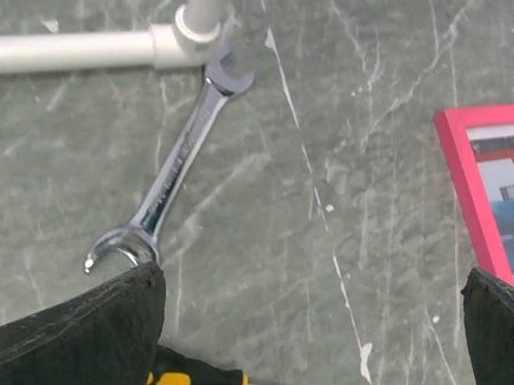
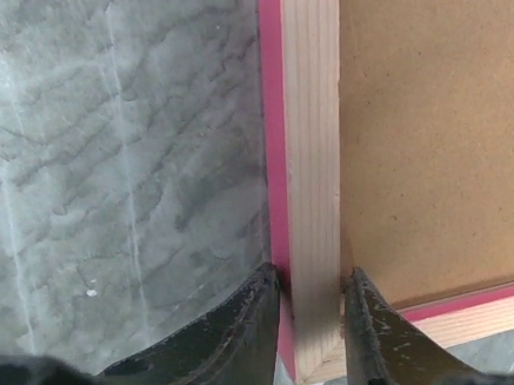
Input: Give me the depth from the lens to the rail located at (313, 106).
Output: About 12.7 centimeters.
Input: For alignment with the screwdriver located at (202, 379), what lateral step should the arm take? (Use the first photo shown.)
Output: I'd say 8.4 centimeters to the left.
